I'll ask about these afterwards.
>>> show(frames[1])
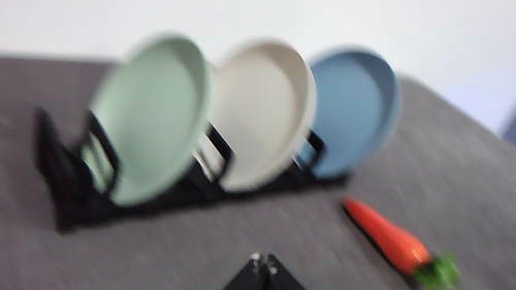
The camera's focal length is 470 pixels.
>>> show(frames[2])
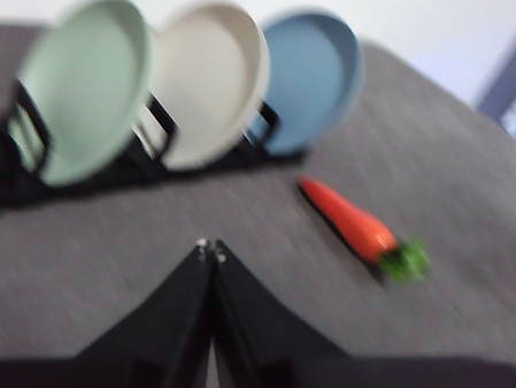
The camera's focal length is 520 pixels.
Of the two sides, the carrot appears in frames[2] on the right.
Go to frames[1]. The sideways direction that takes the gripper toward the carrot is right.
